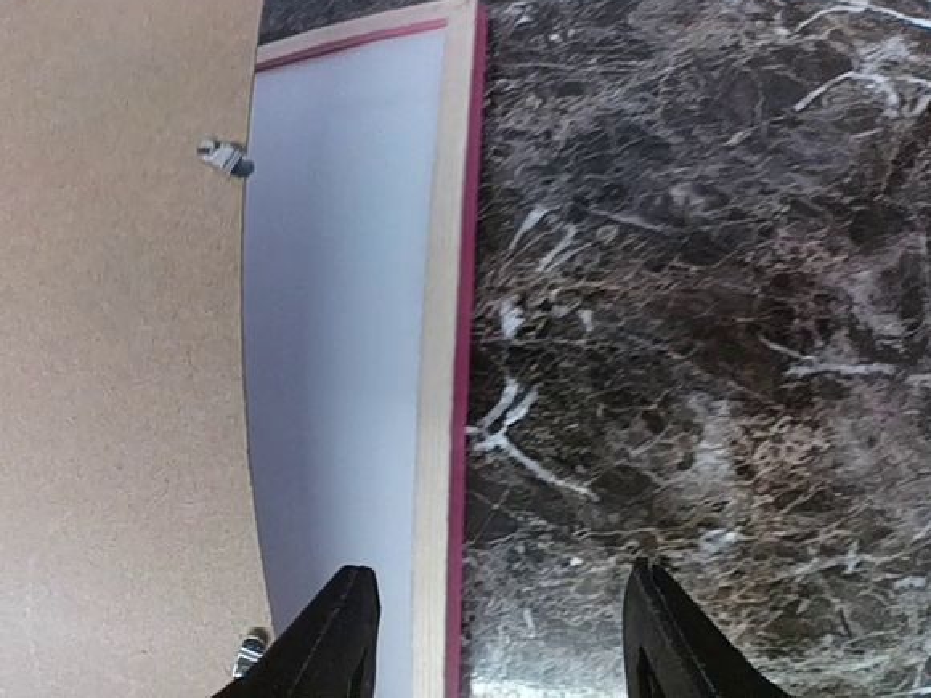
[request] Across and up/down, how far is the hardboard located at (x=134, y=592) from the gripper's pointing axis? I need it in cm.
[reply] 11.7 cm to the left, 5.0 cm down
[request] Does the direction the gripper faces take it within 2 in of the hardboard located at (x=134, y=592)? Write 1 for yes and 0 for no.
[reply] 0
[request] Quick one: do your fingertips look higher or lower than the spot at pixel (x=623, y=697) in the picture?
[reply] higher
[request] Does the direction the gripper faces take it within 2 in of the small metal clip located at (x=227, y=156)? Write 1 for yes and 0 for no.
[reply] 0
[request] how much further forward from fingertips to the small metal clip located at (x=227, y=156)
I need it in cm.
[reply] 10.0 cm
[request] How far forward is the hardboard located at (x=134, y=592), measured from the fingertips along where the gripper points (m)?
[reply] 0.019 m
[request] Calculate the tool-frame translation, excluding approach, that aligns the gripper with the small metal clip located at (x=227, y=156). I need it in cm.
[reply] 8.8 cm to the left, 6.5 cm up
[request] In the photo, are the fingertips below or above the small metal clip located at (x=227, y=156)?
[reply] below
